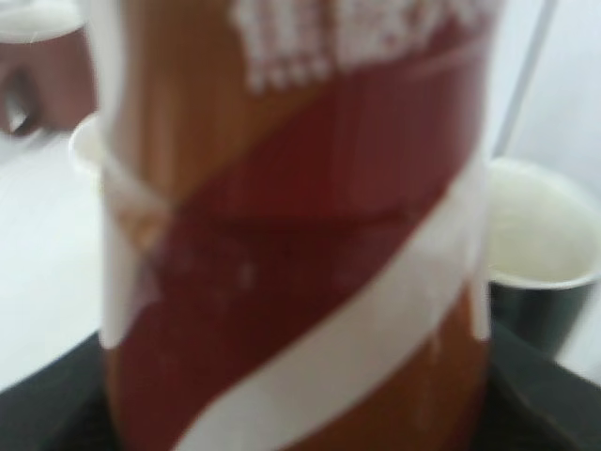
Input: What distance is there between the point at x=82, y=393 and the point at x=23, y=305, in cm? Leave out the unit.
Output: 31
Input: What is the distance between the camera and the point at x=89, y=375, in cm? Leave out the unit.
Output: 7
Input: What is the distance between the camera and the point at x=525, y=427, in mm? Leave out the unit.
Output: 60
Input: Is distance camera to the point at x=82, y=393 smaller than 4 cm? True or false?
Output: false
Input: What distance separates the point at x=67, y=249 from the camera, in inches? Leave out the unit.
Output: 14
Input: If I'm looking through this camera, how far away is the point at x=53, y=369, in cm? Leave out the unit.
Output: 8
